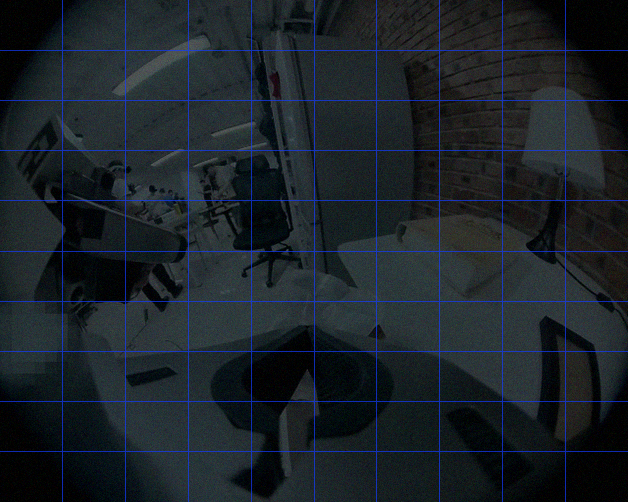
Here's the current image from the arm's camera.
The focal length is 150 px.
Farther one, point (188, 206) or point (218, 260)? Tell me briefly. Point (188, 206) is further.
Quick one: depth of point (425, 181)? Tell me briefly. It's about 59.9 cm away.
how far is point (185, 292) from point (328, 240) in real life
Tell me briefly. It comes to 172.5 cm.
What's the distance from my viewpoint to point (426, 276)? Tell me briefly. I'd say 17.8 cm.
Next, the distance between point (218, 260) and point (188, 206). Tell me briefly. 406.3 cm or so.
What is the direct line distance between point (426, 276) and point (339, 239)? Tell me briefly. Estimated: 51.5 cm.
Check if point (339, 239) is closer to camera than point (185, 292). yes
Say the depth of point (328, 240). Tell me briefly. About 67.4 cm.
